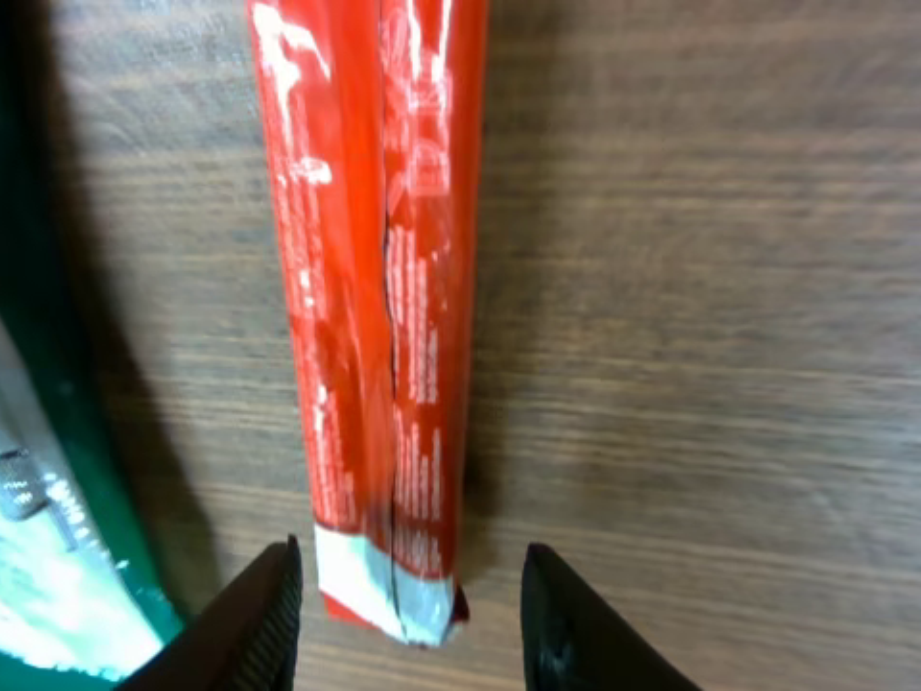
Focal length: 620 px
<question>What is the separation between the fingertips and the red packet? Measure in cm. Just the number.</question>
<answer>7</answer>
